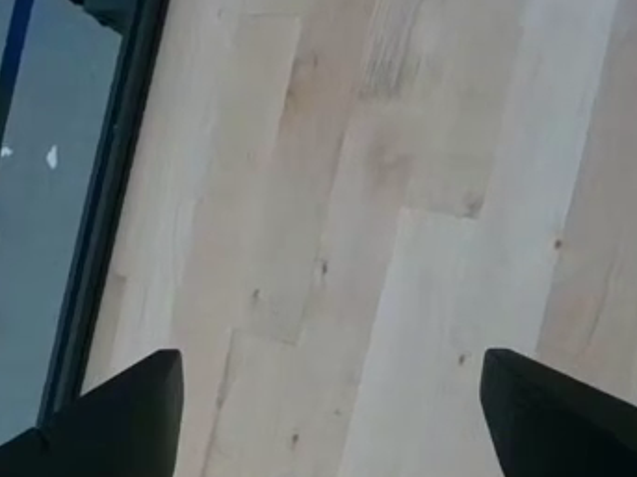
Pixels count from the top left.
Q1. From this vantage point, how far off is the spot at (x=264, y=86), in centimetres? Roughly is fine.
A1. Relative to the camera, the spot at (x=264, y=86) sits at a depth of 42 centimetres.

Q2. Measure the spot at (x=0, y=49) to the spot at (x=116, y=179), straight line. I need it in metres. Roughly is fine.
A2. From the spot at (x=0, y=49) to the spot at (x=116, y=179) it is 1.53 metres.

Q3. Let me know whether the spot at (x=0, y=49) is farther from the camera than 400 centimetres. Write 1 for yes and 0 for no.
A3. 0

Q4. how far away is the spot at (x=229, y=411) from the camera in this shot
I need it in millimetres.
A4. The camera is separated from the spot at (x=229, y=411) by 398 millimetres.

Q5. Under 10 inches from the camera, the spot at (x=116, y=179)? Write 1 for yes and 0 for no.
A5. 0

